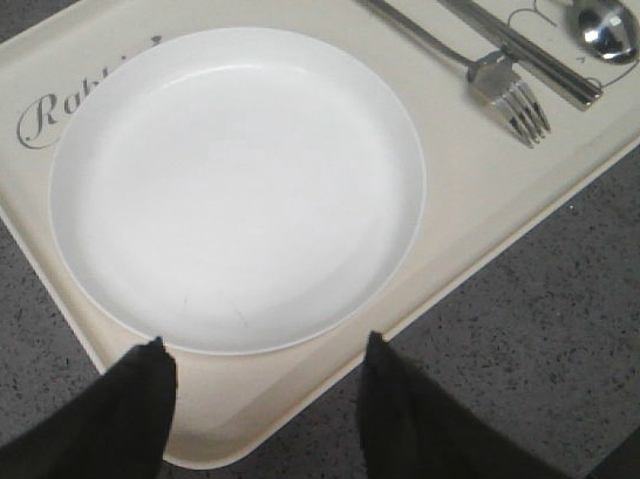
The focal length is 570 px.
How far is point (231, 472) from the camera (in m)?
0.246
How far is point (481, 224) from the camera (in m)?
0.285
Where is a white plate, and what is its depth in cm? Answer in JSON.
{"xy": [237, 192], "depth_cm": 30.0}
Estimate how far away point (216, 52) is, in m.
0.328
